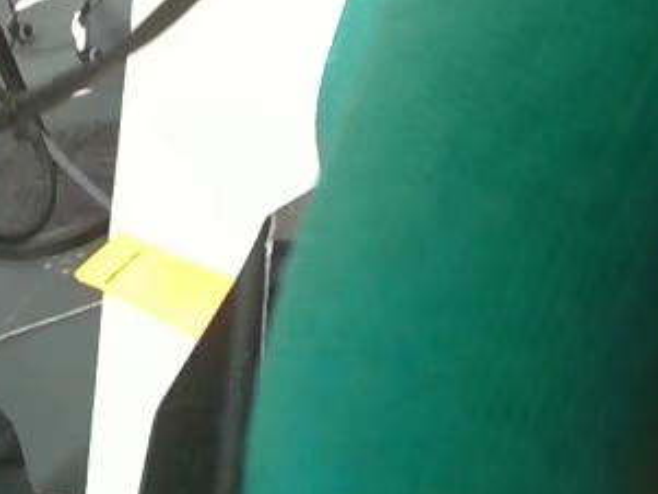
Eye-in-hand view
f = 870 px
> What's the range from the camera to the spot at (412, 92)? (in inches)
2.4
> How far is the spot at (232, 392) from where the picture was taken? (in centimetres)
7.5
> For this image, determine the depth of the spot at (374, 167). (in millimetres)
62
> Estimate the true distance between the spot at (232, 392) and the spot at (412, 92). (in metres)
0.031
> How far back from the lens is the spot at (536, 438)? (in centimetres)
6.0
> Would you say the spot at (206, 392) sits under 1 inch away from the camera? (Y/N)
N
